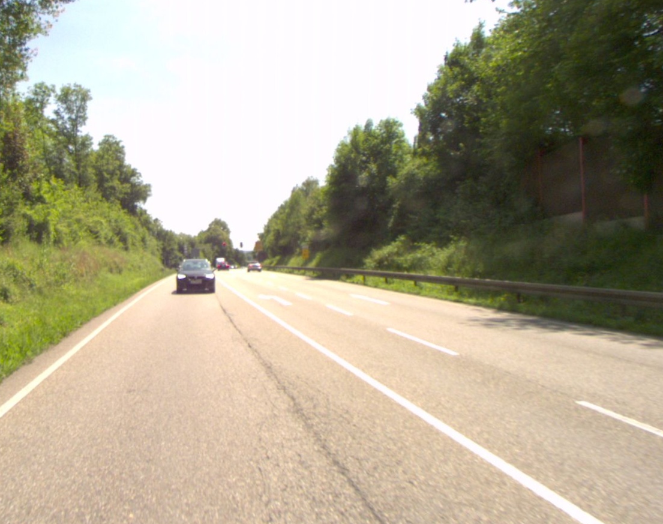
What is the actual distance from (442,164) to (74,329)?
99.5 feet

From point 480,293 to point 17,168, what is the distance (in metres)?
21.7

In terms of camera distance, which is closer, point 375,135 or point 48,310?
point 48,310

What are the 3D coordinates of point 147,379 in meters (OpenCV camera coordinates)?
(-2.55, 1.61, 7.10)

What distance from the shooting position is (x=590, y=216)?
23206 millimetres

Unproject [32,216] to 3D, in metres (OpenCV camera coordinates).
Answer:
(-14.01, -2.16, 23.00)

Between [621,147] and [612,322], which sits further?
[621,147]

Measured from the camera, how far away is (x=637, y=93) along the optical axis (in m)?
19.4

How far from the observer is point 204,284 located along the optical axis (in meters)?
24.6

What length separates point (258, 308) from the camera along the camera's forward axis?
16.6 metres

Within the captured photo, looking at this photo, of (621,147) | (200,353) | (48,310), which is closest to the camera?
(200,353)

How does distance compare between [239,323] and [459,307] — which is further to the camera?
[459,307]

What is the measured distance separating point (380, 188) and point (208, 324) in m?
33.1

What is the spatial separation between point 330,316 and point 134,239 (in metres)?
45.8

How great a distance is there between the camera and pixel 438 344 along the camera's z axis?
10.5 metres

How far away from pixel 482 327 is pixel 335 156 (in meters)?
31.4

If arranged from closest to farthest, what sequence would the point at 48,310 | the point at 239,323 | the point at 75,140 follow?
1. the point at 239,323
2. the point at 48,310
3. the point at 75,140

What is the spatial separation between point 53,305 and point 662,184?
1820 cm

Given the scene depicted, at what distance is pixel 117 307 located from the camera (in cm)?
1732

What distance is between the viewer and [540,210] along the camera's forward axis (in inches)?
1058

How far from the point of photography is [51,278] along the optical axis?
709 inches

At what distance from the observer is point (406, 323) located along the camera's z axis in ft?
44.2

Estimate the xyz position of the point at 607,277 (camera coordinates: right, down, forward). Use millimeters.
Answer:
(7147, 419, 18011)
